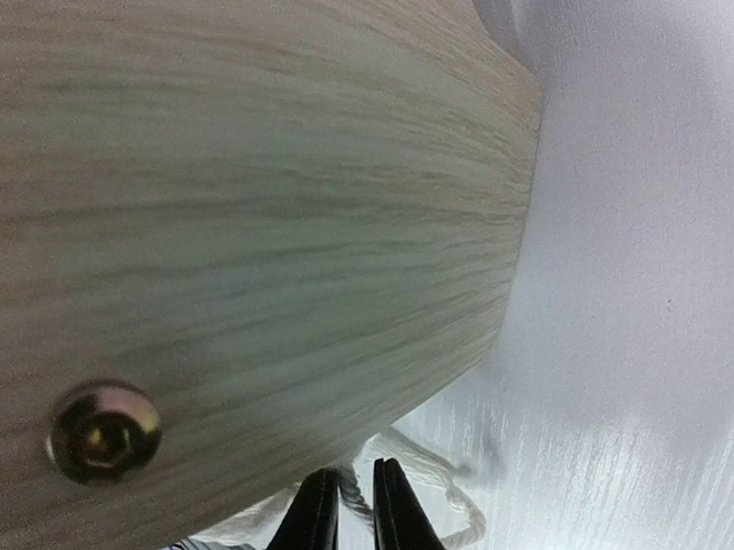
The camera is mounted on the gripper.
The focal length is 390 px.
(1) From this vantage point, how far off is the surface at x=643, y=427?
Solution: The surface at x=643, y=427 sits 8.2 cm from the camera.
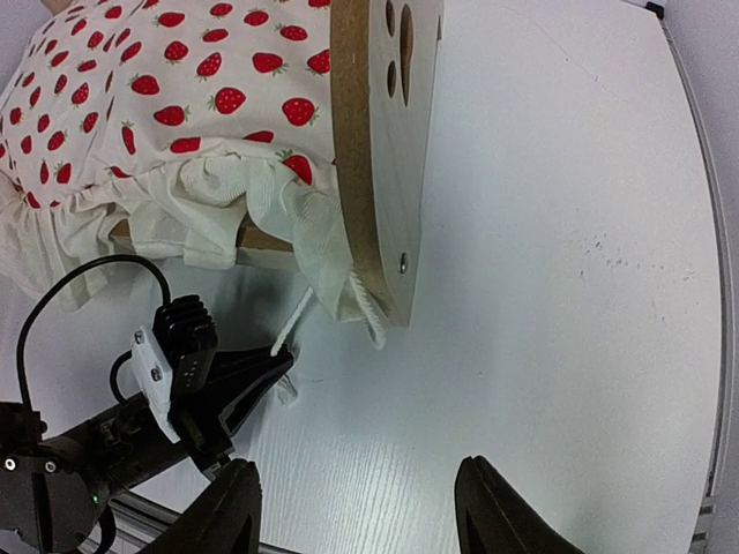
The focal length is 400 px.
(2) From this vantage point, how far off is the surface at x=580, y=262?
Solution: The surface at x=580, y=262 sits 30.9 cm from the camera.
